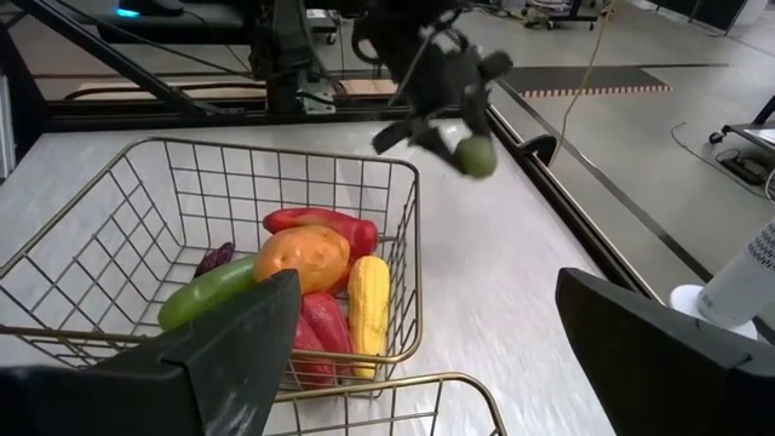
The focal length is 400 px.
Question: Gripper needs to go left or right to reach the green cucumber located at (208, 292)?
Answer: left

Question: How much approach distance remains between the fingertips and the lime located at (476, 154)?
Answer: approximately 0.341 metres

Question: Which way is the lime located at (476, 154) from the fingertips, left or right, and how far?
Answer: 0.082 metres right

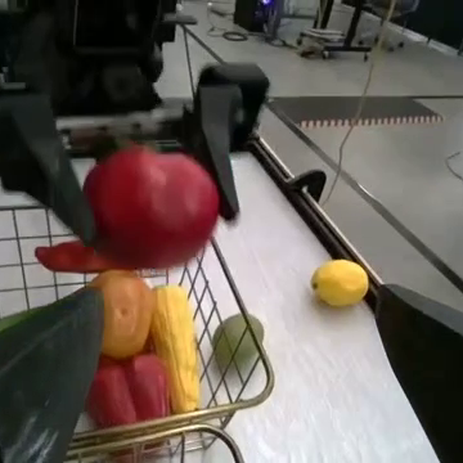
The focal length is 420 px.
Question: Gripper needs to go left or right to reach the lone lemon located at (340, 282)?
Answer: right

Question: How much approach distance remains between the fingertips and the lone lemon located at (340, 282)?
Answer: approximately 0.324 metres

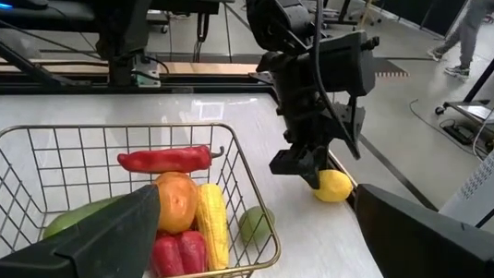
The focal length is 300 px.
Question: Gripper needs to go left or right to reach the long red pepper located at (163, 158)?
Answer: left

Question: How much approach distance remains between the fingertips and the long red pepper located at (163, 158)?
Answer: approximately 0.258 metres

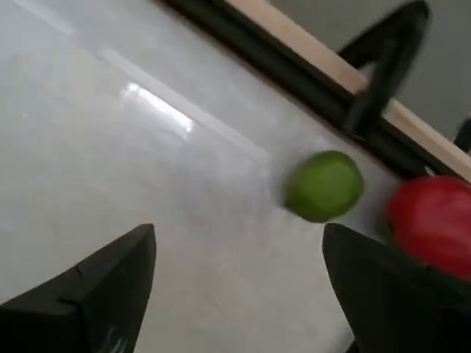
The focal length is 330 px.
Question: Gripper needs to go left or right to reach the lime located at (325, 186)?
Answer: right

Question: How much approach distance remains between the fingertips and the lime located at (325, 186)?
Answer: approximately 0.105 metres

